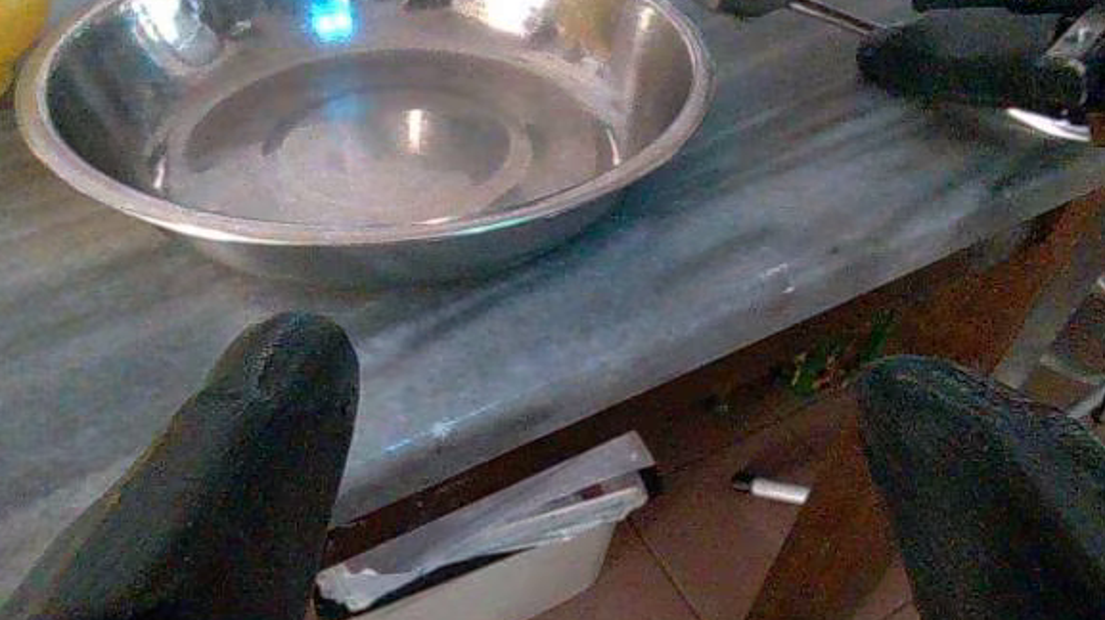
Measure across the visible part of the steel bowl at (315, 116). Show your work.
Physical size ≈ 15.6 cm
Edges: (26, 143), (711, 81)
Size in the image = √((711 - 26)² + (143 - 81)²) = 688 px
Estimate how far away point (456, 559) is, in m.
0.623
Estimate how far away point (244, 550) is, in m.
0.067
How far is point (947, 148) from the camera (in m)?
0.230
